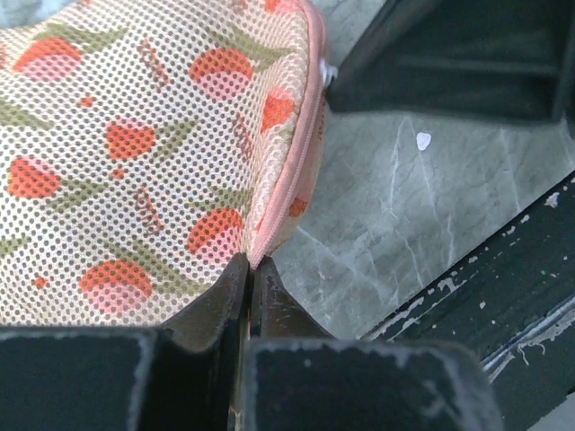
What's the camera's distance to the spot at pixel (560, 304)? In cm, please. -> around 24.7 centimeters
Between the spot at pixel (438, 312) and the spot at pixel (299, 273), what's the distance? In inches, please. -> around 3.6 inches
